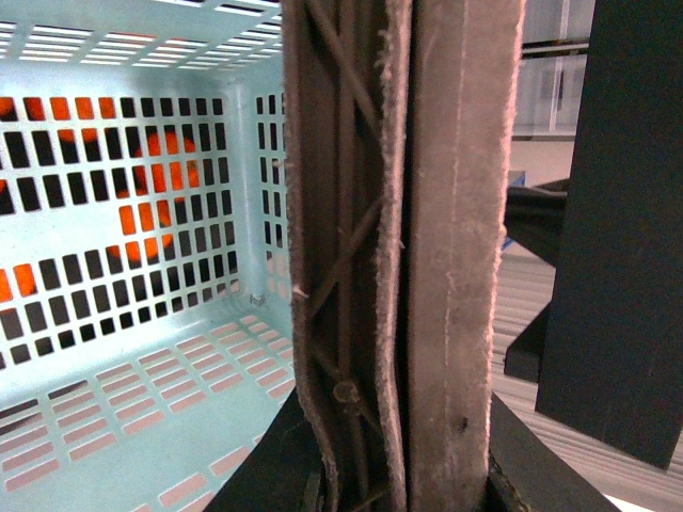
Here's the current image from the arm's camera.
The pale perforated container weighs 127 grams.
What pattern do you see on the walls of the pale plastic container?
Its walls have rows of small rectangular holes forming a grid.
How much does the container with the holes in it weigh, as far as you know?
It weighs 127 grams.
Can you measure pixel x=161, y=322 to pixel x=395, y=420? In centimeters, please. Answer in JSON.
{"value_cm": 32.8}
Please report the distance between the lens and the basket at x=129, y=351. In centimeters, please. Answer in JSON.
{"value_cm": 34.1}
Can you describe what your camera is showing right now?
A long brown piece with frayed edges runs down the middle of my view, with a pale container full of holes on the left and a flat black panel on the right.
Which is at a greater distance from the camera, pixel x=395, y=420 or pixel x=165, y=339? Answer in JSON.
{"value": "pixel x=165, y=339"}
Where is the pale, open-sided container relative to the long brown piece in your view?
It is to the left of the long brown piece and partly hidden behind it.
I'd like to know the distance between pixel x=59, y=383 and the basket at x=129, y=351. In centimeters, please. Answer in JSON.
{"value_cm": 5.1}
